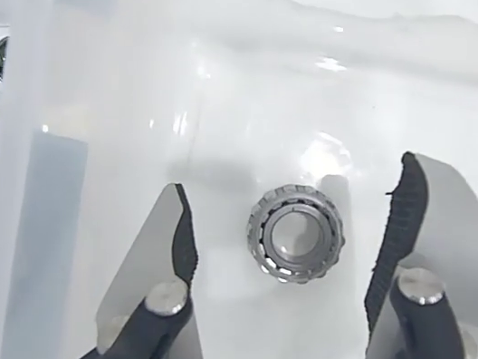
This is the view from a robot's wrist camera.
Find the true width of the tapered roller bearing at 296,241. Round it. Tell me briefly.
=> The estimated width of the tapered roller bearing at 296,241 is 4cm.
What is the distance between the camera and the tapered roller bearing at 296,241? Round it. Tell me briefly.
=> In camera coordinates, the tapered roller bearing at 296,241 has a depth of 17cm.
